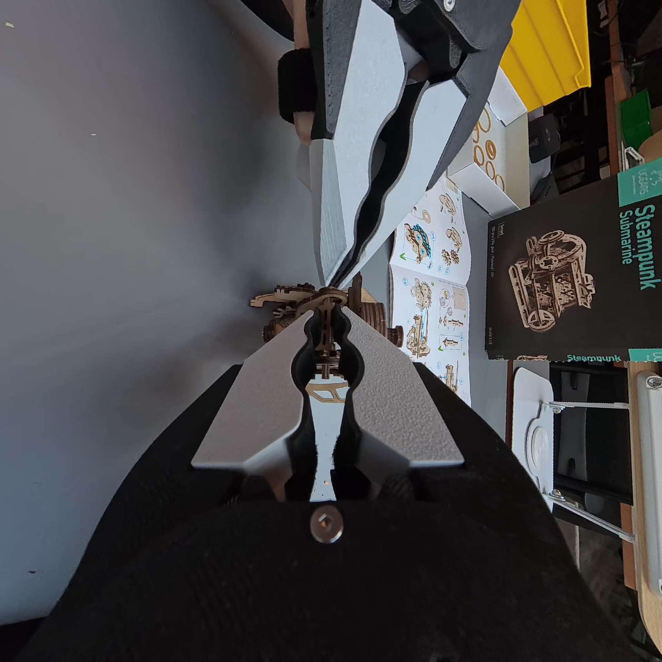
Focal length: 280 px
Less than 6.6 in from the camera: is that where point (521, 39) is? (yes/no)
no
Figure out whether point (67, 20) or point (263, 414) is nearer the camera.
point (263, 414)
Please determine how far apart point (439, 260) and point (649, 501) are. Answer in inches. No need to be exact.
around 13 in
Estimate, in the real 3D scene, the distance from point (521, 39) to point (281, 278). Answer in inches. No need to be exact.
around 18 in
Work out how far point (439, 260) is from the camera's viewpoint. Answer in inches. No need to be exact.
around 12 in
Is the camera closer to point (598, 91) than to point (649, 501)? (yes/no)
no
Depth reading at point (281, 278)? Answer in inches. No need to be exact.
around 8 in
How far is point (263, 414) to point (598, 91)? Answer in inches. No need to be exact.
around 106 in
